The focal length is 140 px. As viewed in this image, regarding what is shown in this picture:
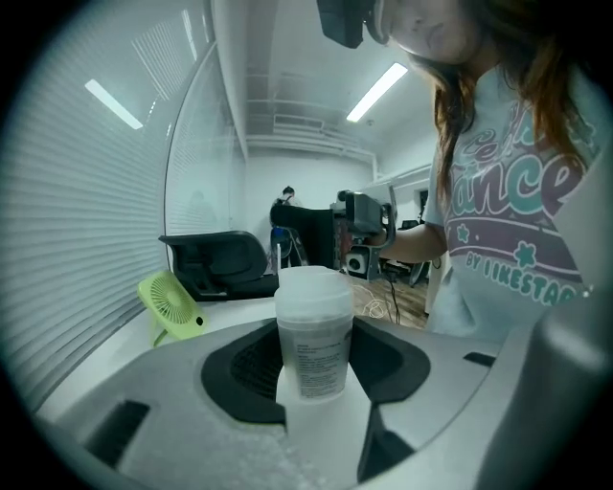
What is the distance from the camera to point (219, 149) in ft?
3.539

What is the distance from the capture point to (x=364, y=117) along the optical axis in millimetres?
2054

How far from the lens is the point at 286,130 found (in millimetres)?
2208

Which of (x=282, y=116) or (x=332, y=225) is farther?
(x=282, y=116)

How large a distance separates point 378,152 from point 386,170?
50.2 cm

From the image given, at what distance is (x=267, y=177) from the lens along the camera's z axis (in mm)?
2615

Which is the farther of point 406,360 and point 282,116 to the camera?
point 282,116

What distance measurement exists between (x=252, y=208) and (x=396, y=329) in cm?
285.1

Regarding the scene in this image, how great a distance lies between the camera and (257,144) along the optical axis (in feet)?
7.748

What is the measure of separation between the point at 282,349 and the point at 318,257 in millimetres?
138

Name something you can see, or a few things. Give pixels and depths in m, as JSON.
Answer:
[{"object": "white lid", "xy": [314, 288], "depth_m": 0.088}, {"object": "cotton swab container", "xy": [314, 336], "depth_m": 0.078}]

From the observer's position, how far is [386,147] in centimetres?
266.9

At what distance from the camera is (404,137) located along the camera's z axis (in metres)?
2.135

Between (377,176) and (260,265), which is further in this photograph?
(377,176)

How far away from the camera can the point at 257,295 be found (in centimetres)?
44.7

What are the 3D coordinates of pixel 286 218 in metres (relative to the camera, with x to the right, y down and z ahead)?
(-0.027, -0.033, 0.169)

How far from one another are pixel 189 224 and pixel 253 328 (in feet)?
2.848

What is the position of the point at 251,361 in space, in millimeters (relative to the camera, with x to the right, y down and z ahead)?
(-33, 65, 65)
